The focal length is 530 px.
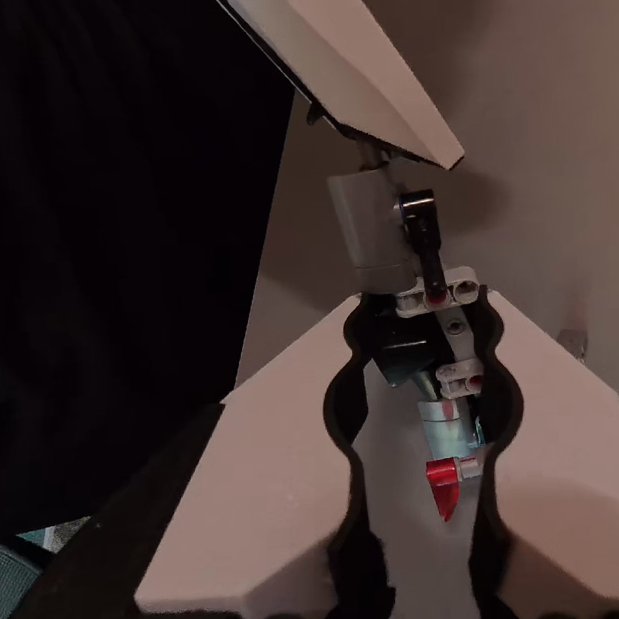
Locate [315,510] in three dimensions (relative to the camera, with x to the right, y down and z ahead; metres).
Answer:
(0.001, 0.028, 0.073)

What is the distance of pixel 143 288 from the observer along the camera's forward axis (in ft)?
0.882

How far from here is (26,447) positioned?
0.874ft

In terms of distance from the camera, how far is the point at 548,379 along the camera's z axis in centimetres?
9.0

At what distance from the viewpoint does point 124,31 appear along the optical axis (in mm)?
285

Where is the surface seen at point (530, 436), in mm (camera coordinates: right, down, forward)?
(36, 21, 79)

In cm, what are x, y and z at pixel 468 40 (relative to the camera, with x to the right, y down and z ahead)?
(5.9, -9.8, 19.3)

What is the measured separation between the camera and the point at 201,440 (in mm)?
89

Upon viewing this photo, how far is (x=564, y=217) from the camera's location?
0.164 metres

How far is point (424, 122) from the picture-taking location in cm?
10.6

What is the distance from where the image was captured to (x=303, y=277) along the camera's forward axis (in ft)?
0.789

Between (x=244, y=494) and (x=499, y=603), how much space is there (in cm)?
14.0

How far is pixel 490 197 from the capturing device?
0.599 feet
